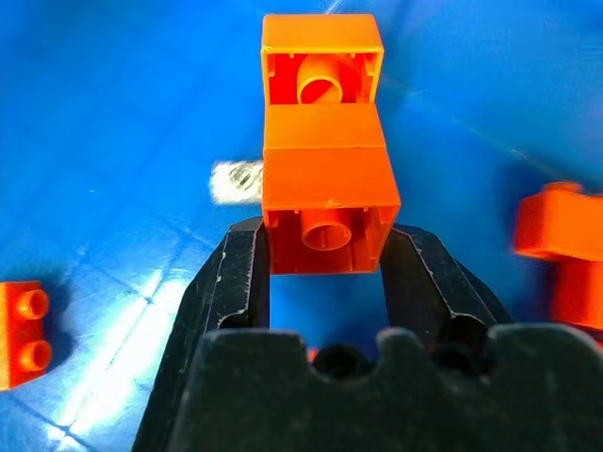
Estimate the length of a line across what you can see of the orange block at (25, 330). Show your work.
True span ≈ 3.1 cm
Endpoints: (25, 282), (25, 381)
Apparent span = 381 − 282 = 99 px
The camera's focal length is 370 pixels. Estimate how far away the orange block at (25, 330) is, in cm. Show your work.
Distance from the camera = focal length × true span ÷ apparent span = 370 × 3.1 ÷ 99 = 11.6 cm
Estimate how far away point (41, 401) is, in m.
0.121
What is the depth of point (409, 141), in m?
0.131
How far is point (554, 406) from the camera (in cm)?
5.0
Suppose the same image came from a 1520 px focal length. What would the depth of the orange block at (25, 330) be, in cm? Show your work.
Distance from the camera = focal length × true span ÷ apparent span = 1520 × 3.1 ÷ 99 = 47.6 cm
